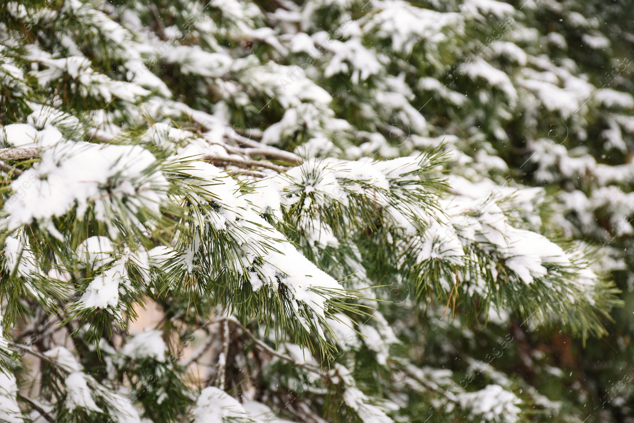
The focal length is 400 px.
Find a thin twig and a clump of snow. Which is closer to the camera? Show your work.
Thin twig: pixel (245, 163), depth ≈ 49.2 cm
Clump of snow: pixel (146, 345), depth ≈ 68.3 cm
Compare the depths: 49.2 < 68.3
Closer: thin twig
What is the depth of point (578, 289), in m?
0.480
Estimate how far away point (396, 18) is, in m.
0.912
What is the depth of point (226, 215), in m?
0.359
